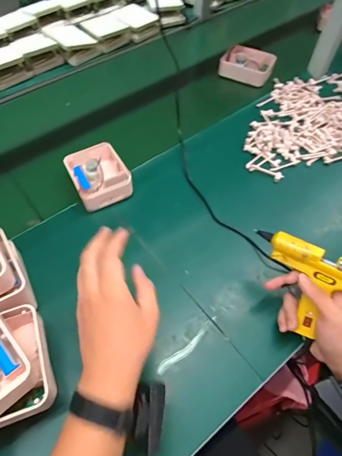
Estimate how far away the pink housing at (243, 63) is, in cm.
87.2
